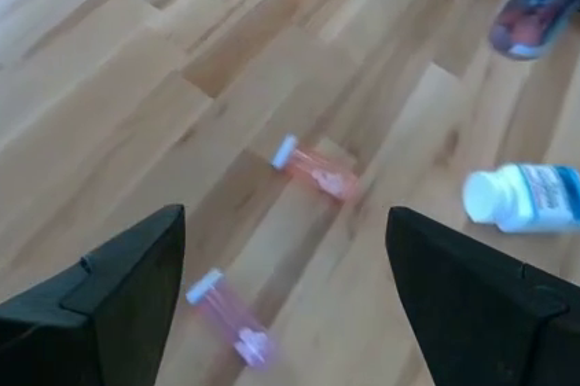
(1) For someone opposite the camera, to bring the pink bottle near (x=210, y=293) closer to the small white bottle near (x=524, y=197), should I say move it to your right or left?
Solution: left
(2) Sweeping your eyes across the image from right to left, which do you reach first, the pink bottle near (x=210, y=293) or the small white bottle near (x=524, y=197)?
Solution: the small white bottle
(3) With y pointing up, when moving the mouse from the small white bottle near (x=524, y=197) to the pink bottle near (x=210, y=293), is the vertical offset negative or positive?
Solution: negative
